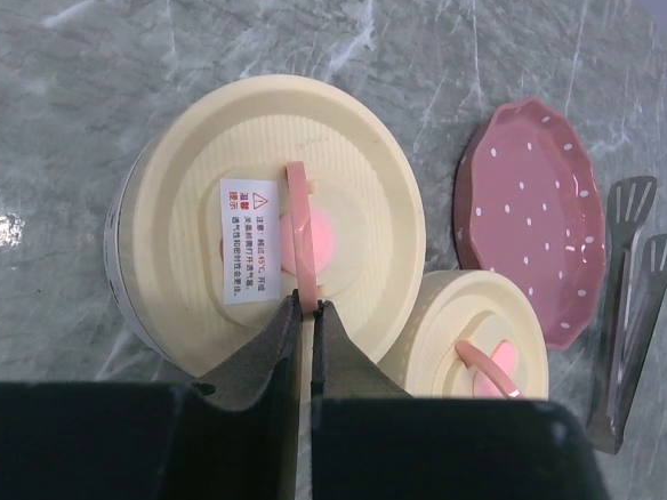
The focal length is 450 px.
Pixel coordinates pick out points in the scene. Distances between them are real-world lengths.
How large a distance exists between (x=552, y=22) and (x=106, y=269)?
45.0 centimetres

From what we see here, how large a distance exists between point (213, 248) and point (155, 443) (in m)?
0.113

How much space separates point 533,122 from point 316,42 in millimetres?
206

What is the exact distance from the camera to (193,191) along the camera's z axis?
14.0cm

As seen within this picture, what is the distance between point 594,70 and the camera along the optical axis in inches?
18.72

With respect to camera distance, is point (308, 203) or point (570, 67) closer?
point (308, 203)

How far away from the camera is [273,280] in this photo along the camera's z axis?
149 millimetres

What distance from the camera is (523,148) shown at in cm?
36.0

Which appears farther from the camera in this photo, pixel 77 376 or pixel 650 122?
pixel 650 122

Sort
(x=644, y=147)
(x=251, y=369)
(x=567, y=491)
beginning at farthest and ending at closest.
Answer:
(x=644, y=147)
(x=251, y=369)
(x=567, y=491)

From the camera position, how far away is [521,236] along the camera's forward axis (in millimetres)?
348

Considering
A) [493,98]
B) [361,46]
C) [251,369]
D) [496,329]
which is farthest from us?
[493,98]

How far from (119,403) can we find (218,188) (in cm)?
11.7

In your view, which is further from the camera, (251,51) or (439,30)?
(439,30)

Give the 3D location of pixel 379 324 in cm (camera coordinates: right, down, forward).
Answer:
(1.8, 3.0, 17.7)

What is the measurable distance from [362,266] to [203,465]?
0.443 ft

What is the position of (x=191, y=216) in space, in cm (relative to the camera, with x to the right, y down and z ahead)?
(-4.4, -1.0, 13.9)

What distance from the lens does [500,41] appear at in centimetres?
37.0

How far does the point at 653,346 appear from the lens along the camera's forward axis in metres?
0.513

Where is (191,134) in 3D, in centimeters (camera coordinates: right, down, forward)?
(-4.3, -3.5, 13.5)

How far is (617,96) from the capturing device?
19.90 inches

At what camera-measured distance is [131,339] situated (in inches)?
7.26

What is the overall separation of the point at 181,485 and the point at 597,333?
0.483 meters
